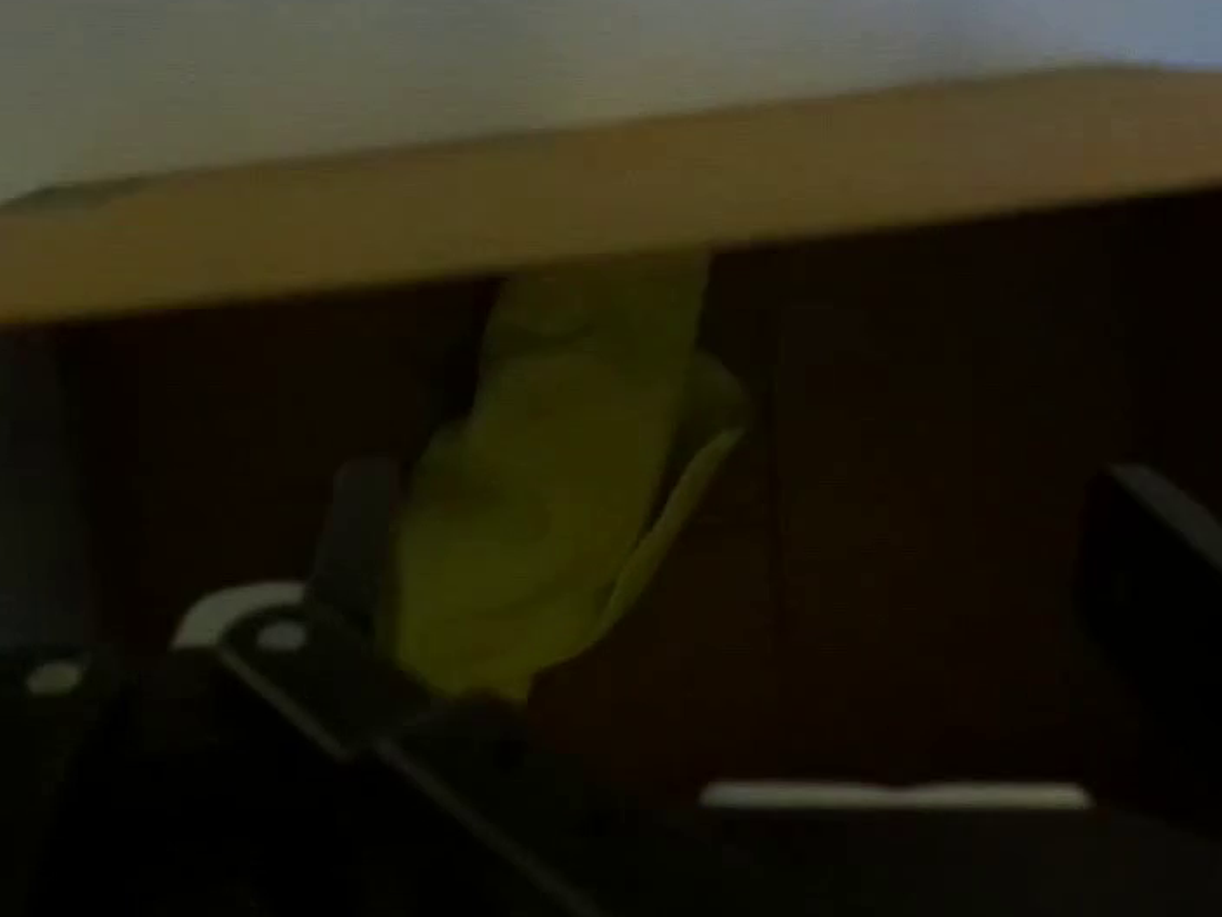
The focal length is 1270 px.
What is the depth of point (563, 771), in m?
0.09
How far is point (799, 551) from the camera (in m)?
0.50
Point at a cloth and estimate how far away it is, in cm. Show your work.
Position in the image: (551, 499)
Edge pixels: (461, 419), (684, 527)
Apparent size = √((684 − 461)² + (527 − 419)²) = 248 px
Real size ≈ 9.4 cm
Distance = focal length × real size ÷ apparent size = 1270 × 9.4 ÷ 248 = 48.1 cm
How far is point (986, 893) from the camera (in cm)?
8.7
